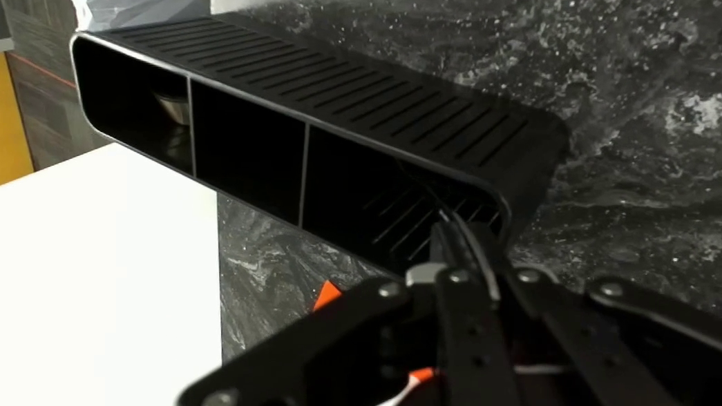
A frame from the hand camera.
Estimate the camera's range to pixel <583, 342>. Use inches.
4 inches
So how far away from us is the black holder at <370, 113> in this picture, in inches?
9 inches
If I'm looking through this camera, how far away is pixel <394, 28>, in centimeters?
30 centimeters
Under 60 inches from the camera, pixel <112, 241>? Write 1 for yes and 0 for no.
1
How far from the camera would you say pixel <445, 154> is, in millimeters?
206 millimeters
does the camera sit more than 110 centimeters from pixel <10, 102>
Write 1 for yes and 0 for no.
1
